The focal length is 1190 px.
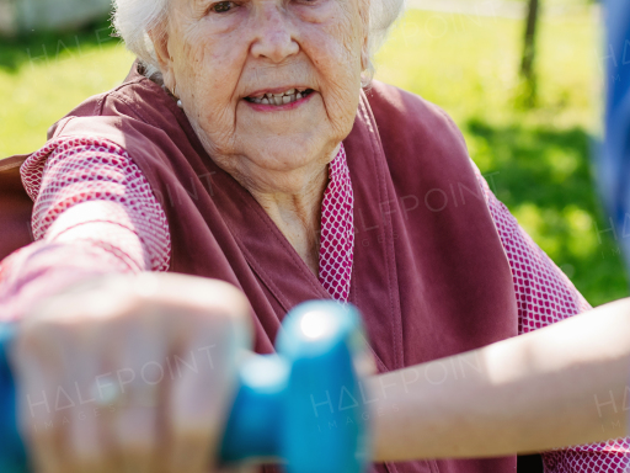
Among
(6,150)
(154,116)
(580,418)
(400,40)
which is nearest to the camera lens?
(580,418)

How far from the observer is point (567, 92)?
767 cm

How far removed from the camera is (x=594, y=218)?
5.35 metres

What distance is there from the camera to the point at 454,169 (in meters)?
2.17

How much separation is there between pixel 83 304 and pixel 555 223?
456 centimetres

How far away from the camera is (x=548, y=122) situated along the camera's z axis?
7.10 metres

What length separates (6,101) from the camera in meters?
6.69

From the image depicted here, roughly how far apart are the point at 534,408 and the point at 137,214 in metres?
0.65

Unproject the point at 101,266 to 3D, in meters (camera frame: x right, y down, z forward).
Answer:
(-0.23, 0.03, 1.28)

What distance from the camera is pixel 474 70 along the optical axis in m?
8.14

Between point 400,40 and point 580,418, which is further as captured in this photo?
point 400,40

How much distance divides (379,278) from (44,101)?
5.10m

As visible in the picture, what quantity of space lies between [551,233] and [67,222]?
3.83 meters

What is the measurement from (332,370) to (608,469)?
1.42 meters

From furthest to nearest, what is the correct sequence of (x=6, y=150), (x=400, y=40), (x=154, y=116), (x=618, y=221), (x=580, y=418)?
(x=400, y=40) > (x=6, y=150) > (x=154, y=116) > (x=580, y=418) > (x=618, y=221)

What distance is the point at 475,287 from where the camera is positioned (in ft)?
6.87

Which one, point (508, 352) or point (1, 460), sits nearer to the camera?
point (1, 460)

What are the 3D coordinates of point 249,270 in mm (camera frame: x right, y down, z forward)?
(-105, 53, 1914)

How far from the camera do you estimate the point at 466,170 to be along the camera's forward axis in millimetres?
2172

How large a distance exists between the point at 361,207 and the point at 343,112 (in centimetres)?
17

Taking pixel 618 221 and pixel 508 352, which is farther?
pixel 508 352

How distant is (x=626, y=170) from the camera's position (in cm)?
77

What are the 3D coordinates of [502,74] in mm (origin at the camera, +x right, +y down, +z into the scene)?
(1274, -1100, 8025)
